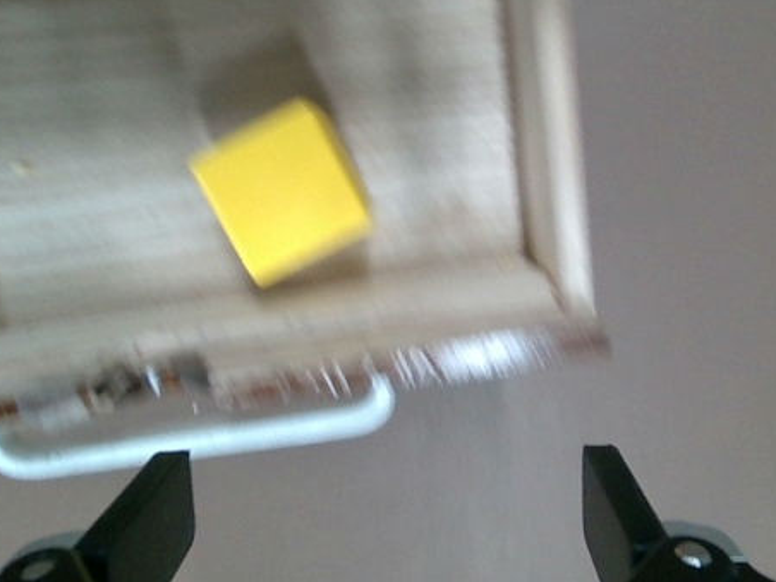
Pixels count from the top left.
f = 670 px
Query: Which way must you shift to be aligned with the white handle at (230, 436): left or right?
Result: Left.
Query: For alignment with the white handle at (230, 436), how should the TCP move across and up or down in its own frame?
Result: 70 mm left, 41 mm down.
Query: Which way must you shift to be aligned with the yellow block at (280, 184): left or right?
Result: Left.
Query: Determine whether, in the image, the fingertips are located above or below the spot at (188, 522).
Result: Above.
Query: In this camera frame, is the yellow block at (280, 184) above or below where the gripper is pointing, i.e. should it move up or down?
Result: Up.
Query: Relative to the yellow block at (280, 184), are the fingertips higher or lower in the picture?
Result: Lower.
